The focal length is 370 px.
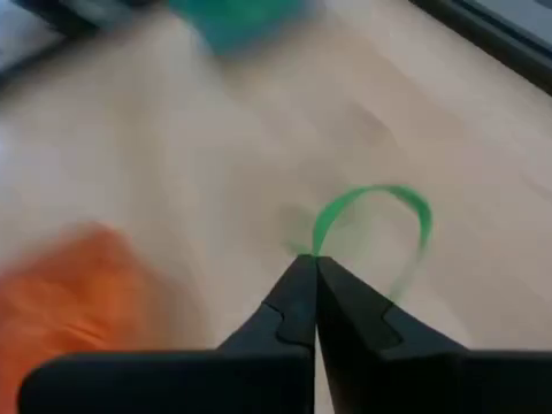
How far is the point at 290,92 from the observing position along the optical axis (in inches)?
13.86

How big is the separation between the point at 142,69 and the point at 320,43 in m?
0.217

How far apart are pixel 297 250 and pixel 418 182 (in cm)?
9.8

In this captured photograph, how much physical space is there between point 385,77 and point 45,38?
475mm

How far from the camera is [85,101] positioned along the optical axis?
444 mm

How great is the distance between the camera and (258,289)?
9.99 inches

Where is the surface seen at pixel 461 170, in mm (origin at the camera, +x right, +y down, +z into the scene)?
(130, -25, 259)

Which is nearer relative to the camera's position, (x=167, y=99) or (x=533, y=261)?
(x=533, y=261)

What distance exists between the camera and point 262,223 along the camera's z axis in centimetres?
28.1

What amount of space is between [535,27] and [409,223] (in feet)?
0.664

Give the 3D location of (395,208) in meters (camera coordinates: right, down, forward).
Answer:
(0.083, 0.001, 0.257)

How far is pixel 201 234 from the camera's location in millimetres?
292

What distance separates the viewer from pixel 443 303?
21.6 centimetres

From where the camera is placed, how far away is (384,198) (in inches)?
10.40

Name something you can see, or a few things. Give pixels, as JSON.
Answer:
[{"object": "green rubber band", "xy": [372, 219]}]

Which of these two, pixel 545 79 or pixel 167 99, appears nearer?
pixel 545 79

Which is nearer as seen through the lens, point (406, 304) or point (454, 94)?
point (406, 304)

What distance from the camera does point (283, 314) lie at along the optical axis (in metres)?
0.070
